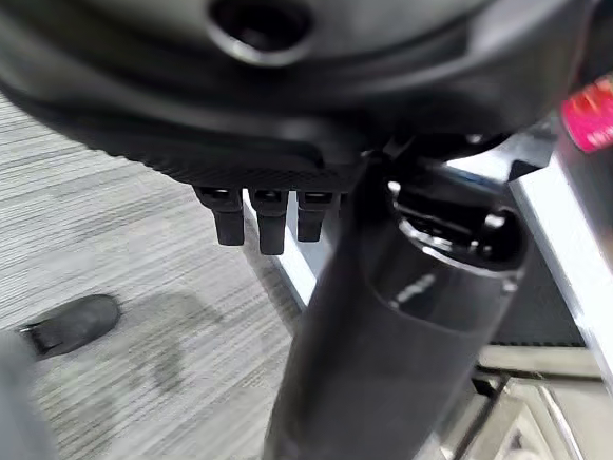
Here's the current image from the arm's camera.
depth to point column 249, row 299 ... 25.9 inches
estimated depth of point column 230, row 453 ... 22.7 inches
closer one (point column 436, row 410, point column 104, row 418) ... Point column 436, row 410
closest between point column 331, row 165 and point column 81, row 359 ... Point column 331, row 165
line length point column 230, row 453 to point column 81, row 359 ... 12.2 inches
